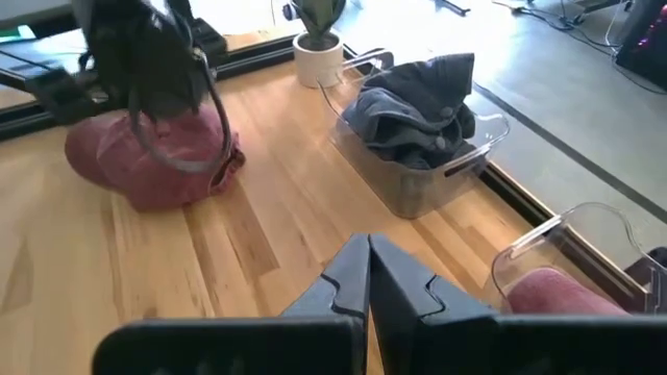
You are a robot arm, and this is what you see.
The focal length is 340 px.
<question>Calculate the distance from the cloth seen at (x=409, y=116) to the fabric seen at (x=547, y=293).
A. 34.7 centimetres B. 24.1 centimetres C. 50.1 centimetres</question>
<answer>B</answer>
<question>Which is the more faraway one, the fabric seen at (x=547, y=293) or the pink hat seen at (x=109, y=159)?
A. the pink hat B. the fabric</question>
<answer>A</answer>
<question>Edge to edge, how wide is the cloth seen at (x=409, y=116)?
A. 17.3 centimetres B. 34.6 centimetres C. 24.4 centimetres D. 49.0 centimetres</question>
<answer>A</answer>
